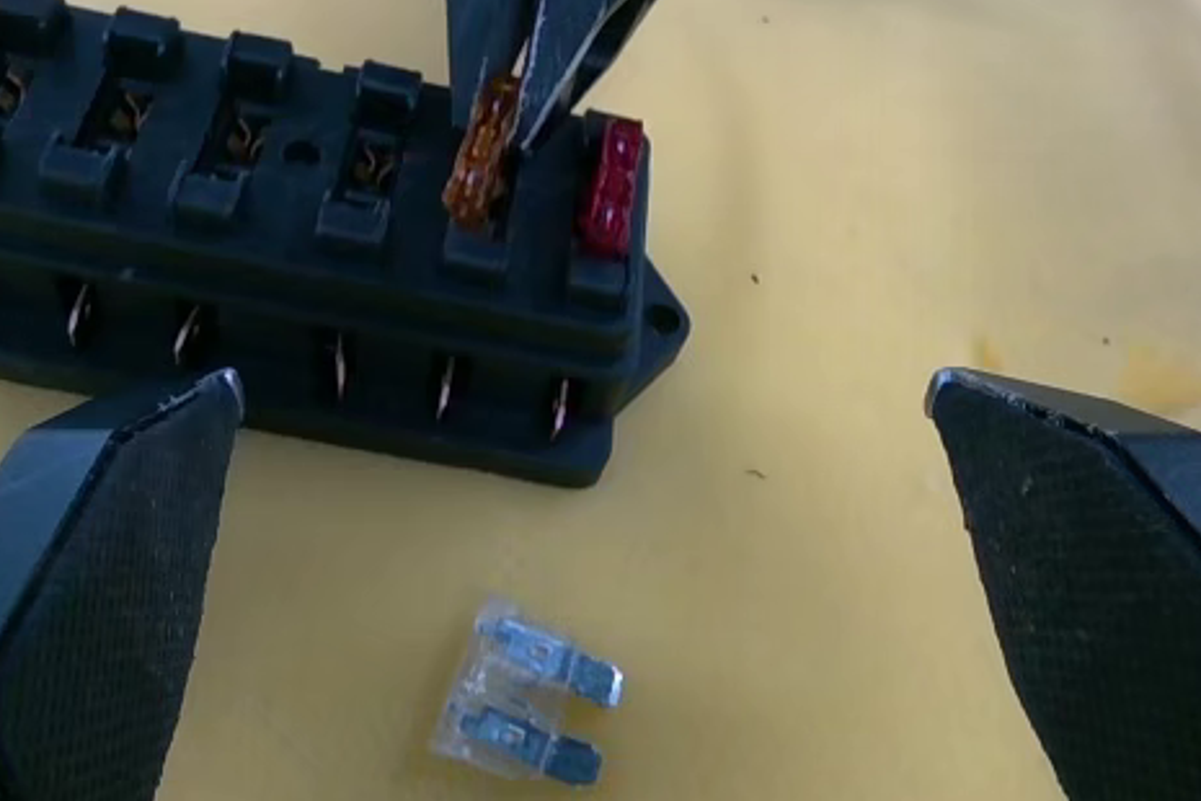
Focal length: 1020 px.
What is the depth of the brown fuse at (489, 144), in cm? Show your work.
True size ≈ 1.9 cm
Opposite edges: (461, 224), (515, 73)
Size in the image = √((515 − 461)² + (224 − 73)²) = 160 px
Depth = focal length × true size / size in the image = 1020 × 1.9 / 160 = 12.1 cm
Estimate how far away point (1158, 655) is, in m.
0.07
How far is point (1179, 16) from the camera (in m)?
0.24
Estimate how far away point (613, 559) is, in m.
0.14
